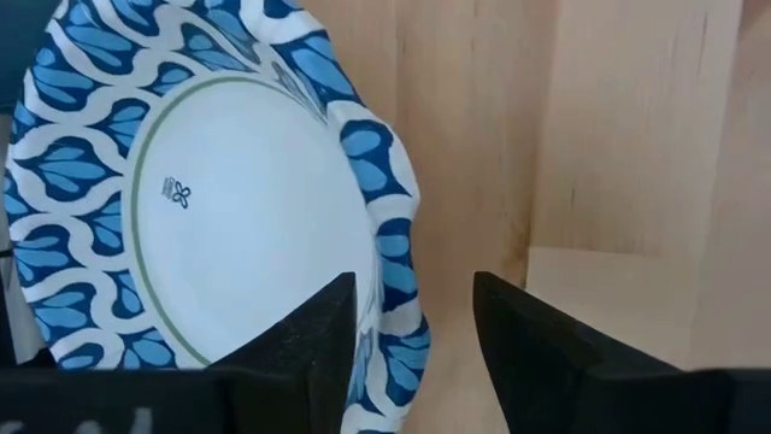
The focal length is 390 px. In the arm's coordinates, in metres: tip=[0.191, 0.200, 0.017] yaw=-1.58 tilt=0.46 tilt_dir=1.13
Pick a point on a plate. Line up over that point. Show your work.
Plate: pixel (210, 179)
Spot straight below the gripper: (420, 284)
Offset right in the picture ≈ -0.101 m
Offset up in the picture ≈ 0.024 m
Picture right, in the arm's axes = (cos(yaw), sin(yaw)) = (cos(-1.58), sin(-1.58)) = (-0.009, -1.000)
Picture up, in the arm's axes = (-sin(yaw), cos(yaw)) = (1.000, -0.009)
Move = offset right × picture right + offset up × picture up = -0.101 × (-0.009, -1.000) + 0.024 × (1.000, -0.009) = (0.025, 0.101) m
Goal = tip + move = (0.191, 0.200) + (0.025, 0.101) = (0.216, 0.301) m
Distance to move = √(0.025² + 0.101²) = 0.104 m
Lined up already (within 0.02 m)? 0.104 ≥ 0.02, so no
